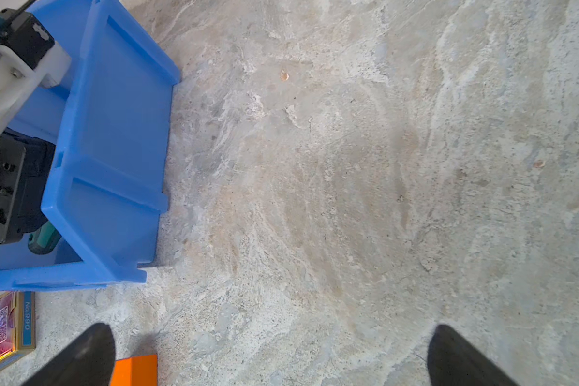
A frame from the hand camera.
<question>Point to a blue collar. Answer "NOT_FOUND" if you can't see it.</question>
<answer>NOT_FOUND</answer>
<question>Give the pixel coordinates of the bin. Answer "NOT_FOUND" if you can't see it.</question>
<answer><118, 126></answer>
